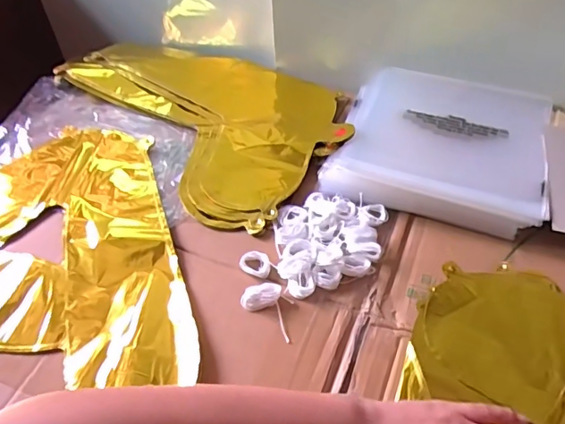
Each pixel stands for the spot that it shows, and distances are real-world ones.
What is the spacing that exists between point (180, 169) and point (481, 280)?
0.35 metres

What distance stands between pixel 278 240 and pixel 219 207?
8.1cm

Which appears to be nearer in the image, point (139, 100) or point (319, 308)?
point (319, 308)

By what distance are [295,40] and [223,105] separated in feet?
0.43

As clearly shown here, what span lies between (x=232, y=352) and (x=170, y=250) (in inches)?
5.12

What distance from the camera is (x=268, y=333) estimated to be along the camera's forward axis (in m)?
0.44

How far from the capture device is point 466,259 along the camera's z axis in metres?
0.48

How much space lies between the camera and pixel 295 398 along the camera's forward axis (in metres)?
0.32

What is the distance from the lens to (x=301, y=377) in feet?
1.34

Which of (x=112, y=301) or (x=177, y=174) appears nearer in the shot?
(x=112, y=301)

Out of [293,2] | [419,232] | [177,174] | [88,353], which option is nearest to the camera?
[88,353]

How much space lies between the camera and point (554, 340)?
41.0 centimetres

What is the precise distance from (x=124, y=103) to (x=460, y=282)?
1.585 feet

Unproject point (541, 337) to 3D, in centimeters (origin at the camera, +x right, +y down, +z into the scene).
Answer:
(21.6, 10.5, 41.2)

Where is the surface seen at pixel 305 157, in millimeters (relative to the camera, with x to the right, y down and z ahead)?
(26, -61, 571)

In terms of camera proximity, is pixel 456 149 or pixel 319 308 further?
pixel 456 149

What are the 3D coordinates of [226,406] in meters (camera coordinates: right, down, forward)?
(-0.034, 0.118, 0.302)

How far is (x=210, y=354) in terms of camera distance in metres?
0.42

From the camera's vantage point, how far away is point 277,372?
41.1cm

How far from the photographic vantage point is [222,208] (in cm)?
53.6

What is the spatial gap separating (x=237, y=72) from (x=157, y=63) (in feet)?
0.39

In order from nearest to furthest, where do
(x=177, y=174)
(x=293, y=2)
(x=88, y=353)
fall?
(x=88, y=353)
(x=177, y=174)
(x=293, y=2)

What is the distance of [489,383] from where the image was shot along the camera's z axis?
394 millimetres
